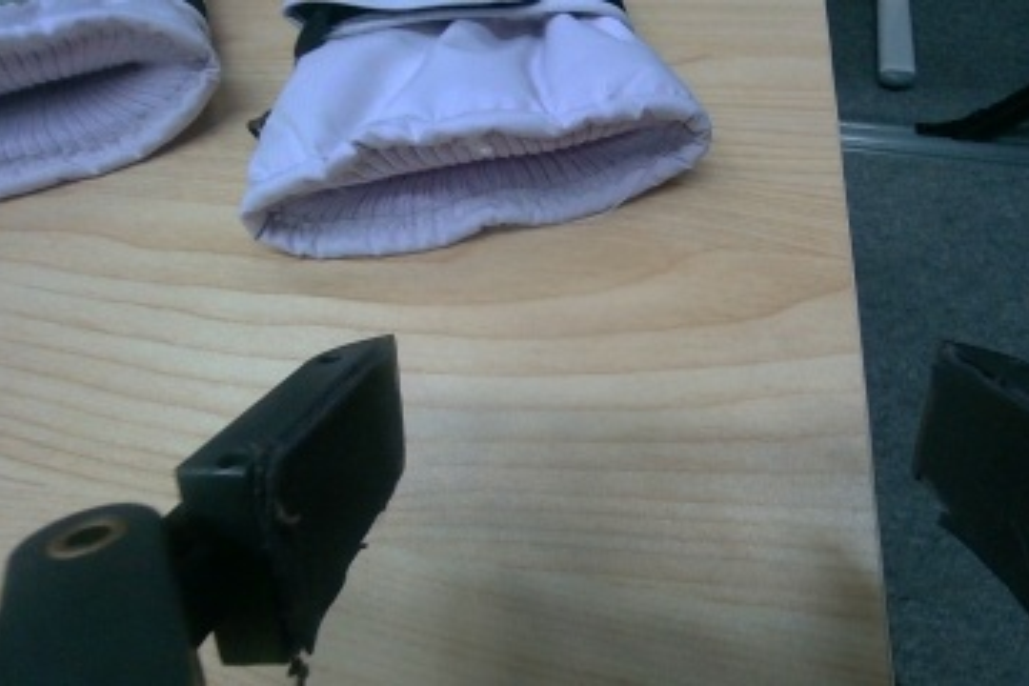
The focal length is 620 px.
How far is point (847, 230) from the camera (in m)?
0.16
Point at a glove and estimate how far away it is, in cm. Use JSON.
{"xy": [473, 115], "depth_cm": 14.6}
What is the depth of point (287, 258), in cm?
16.5
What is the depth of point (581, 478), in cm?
12.1
